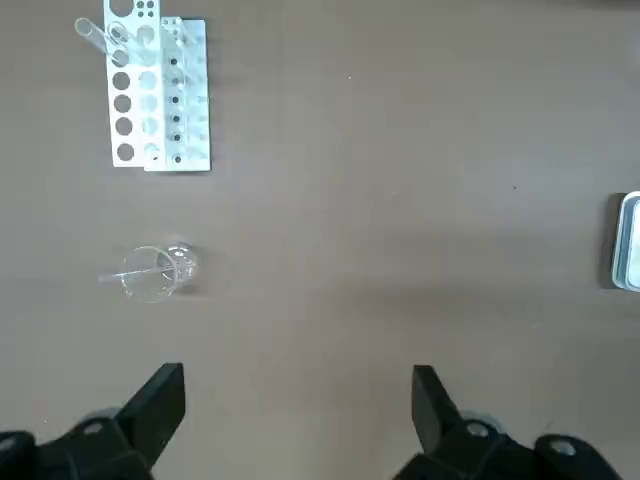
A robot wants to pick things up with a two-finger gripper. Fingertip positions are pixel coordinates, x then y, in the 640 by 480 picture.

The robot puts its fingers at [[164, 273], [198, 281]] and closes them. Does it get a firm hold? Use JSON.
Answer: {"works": true}

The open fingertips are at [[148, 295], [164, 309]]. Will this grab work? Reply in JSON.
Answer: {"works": false, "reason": "misses"}

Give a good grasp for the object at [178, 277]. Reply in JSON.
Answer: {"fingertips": [[164, 271], [197, 279]]}

